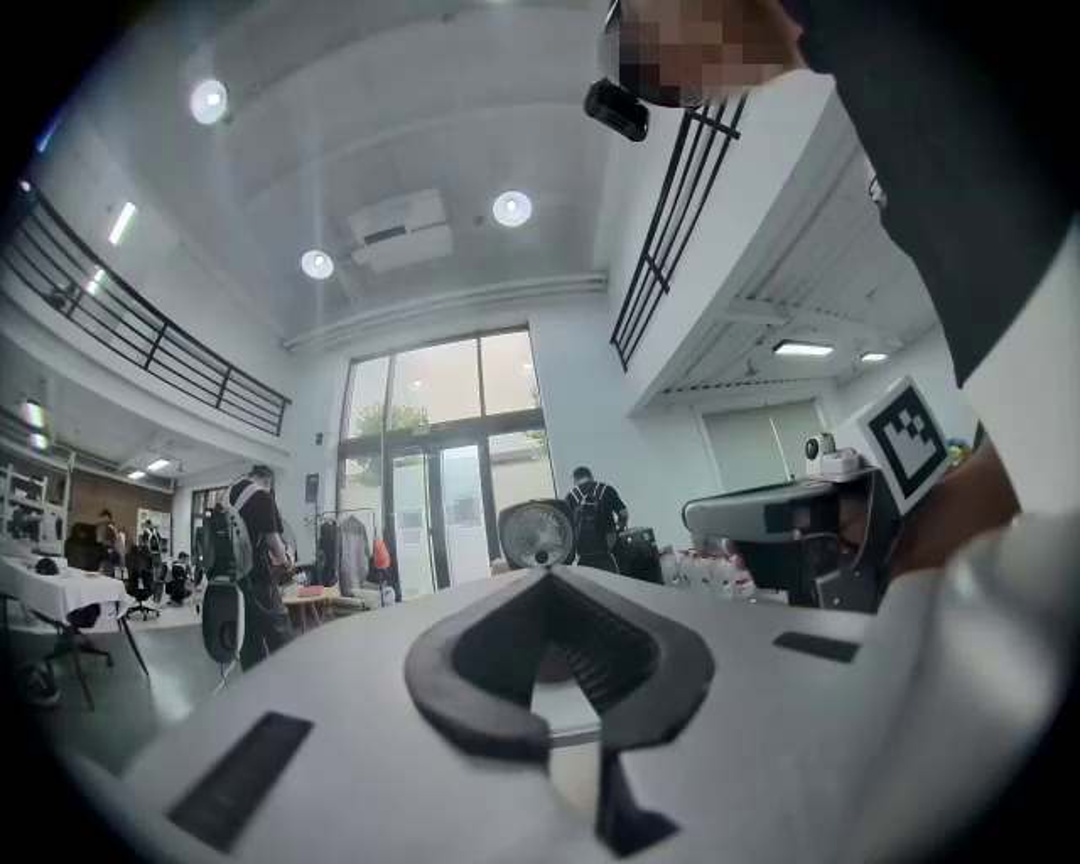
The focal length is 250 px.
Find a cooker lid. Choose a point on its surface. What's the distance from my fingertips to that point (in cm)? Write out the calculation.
Where the fingertips would meet: pixel (562, 552), depth ≈ 11.0 cm
Cooker lid: pixel (539, 534), depth ≈ 83.7 cm
Forward = object depth − fingertip depth = 83.7 − 11.0 = 72.7 cm
Right of the fingertips ≈ -2.7 cm
Down from the fingertips ≈ 28.5 cm
Total distance = √(forward² + right² + down²) = √(72.7² + (-2.7)² + 28.5²) = 78.1 cm
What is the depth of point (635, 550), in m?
2.281
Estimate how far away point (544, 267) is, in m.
3.895
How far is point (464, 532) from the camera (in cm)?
331.3
